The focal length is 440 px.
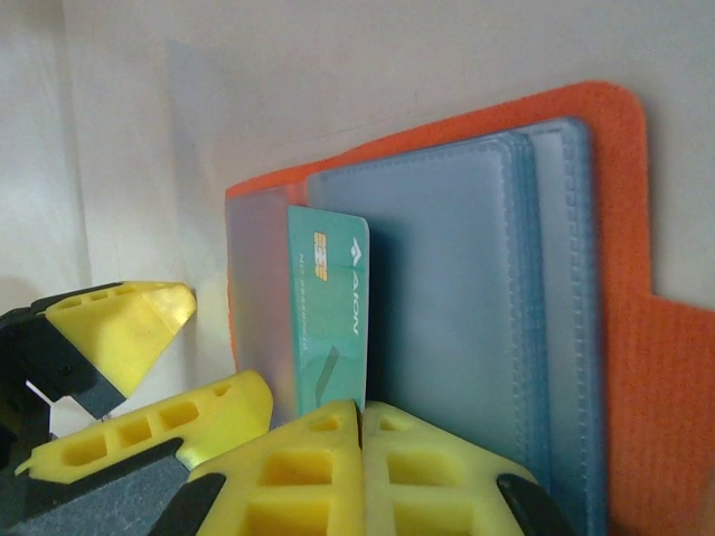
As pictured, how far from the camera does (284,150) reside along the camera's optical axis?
137 mm

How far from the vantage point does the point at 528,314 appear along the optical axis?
0.216 ft

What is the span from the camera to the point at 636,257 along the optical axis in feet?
0.195

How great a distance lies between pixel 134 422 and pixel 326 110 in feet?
0.327

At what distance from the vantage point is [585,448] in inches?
2.54

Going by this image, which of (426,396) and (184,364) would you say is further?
(184,364)

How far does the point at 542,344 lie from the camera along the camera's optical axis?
66 mm

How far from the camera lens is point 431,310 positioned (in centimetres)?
8.2

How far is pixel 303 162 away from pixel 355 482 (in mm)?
92

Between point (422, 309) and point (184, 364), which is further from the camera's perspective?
point (184, 364)

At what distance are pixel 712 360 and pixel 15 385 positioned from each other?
222mm

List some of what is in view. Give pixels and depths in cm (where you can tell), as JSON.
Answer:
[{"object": "clear pocket", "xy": [259, 301]}, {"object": "credit card", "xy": [329, 319], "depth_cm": 10.1}, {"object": "opened card holder", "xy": [609, 133], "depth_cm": 6.0}, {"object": "blue-grey sleeves", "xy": [447, 290], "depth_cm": 7.8}]

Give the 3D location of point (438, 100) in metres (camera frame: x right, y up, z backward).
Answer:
(0.016, 0.033, -0.087)

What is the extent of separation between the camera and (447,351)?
79 mm

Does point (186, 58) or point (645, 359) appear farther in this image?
point (186, 58)

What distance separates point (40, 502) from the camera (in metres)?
0.095

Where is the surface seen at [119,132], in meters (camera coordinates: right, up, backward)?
(-0.183, 0.104, -0.334)
